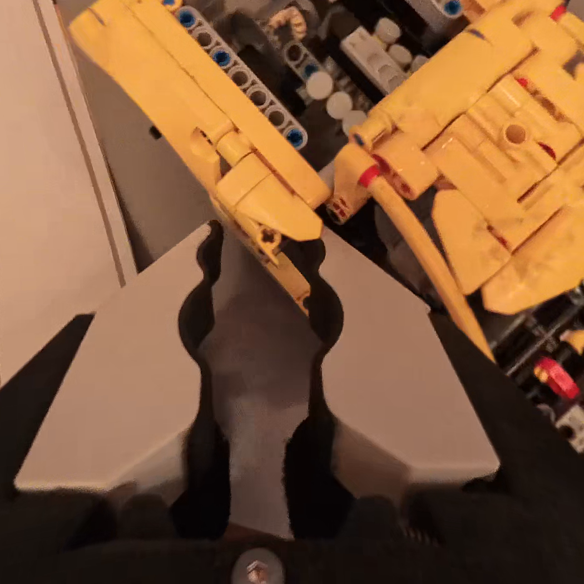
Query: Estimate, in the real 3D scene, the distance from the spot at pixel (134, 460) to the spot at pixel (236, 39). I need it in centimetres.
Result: roughly 12.6 cm
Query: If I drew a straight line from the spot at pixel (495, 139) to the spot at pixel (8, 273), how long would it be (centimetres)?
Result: roughly 17.6 cm
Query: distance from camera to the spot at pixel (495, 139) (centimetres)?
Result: roughly 10.9 cm
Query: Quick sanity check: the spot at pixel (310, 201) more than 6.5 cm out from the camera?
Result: yes
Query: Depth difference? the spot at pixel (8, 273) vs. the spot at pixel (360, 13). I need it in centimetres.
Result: roughly 3.3 cm
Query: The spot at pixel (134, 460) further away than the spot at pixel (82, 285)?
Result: no
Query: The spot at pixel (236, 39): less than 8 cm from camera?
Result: no
